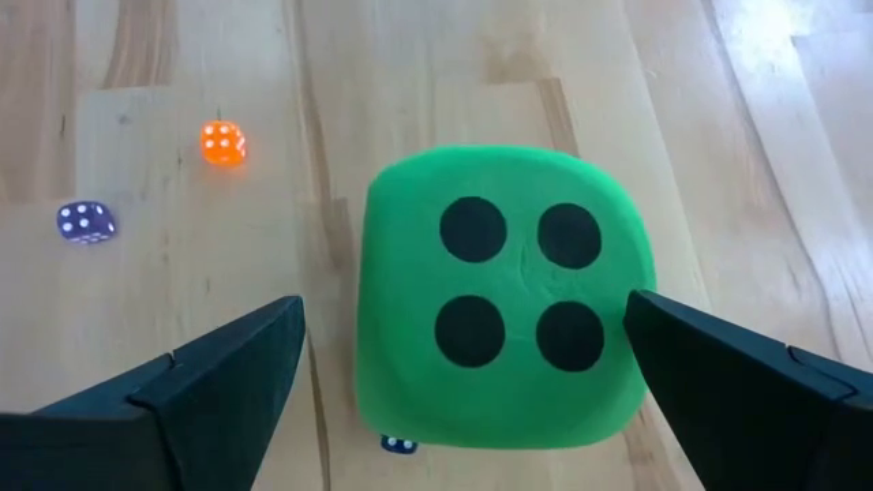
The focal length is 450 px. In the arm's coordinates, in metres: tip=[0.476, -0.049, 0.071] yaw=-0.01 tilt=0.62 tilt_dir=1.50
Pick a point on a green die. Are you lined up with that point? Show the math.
Green die: pixel (498, 295)
Where the gripper would land if it went straight down: (477, 317)
Gap right in the image: about 0.005 m
Gap up in the image: about 0.005 m
Image right, in the arm's axes = (cos(yaw), sin(yaw)) = (cos(-0.01), sin(-0.01)) = (1.000, -0.010)
Image up, in the arm's axes = (-sin(yaw), cos(yaw)) = (0.010, 1.000)
Move = gap right * image right + gap up * image up = 0.005 * (1.000, -0.010) + 0.005 * (0.010, 1.000) = (0.005, 0.005) m
New position = tip + move = (0.476, -0.049) + (0.005, 0.005) = (0.481, -0.044) m
Distance to move = sqrt(0.005^2 + 0.005^2) = 0.007 m
Lined up (within 0.02 m)? 0.007 < 0.02, so yes
